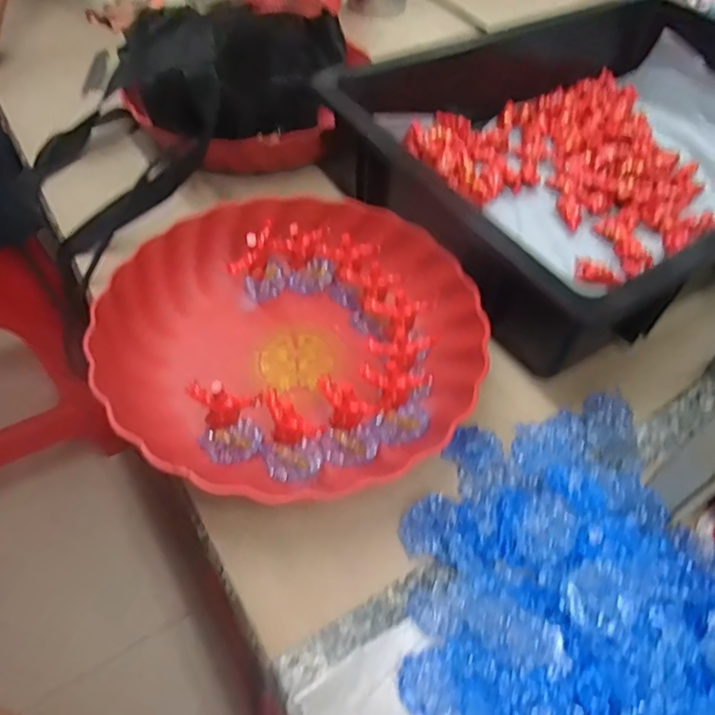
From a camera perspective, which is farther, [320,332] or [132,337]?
[320,332]

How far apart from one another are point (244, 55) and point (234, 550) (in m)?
0.368

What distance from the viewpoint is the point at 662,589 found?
28.7cm

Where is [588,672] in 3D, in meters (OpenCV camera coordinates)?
(0.104, 0.142, 0.265)

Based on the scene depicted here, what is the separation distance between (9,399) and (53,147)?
0.948 metres

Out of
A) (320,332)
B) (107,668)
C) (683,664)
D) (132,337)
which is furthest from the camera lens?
(107,668)

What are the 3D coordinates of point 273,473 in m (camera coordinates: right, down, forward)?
(-0.051, 0.070, 0.351)

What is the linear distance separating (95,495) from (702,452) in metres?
1.044

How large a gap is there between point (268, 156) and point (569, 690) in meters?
0.446

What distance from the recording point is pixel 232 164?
50.3 cm

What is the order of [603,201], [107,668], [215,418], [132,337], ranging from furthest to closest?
1. [107,668]
2. [603,201]
3. [132,337]
4. [215,418]

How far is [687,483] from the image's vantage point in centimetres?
29.3

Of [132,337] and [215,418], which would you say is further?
[132,337]

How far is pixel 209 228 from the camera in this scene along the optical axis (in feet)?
1.424

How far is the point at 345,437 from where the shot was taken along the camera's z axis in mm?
363

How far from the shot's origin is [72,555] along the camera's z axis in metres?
1.028

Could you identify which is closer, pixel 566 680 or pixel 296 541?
pixel 566 680

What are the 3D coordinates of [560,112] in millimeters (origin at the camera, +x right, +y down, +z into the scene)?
(207, -250, 597)

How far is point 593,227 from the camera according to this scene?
0.500 meters

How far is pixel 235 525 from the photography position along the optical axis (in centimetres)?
33.4

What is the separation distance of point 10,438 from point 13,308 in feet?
1.003

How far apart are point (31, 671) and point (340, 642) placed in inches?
34.65

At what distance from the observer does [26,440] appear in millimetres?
1077
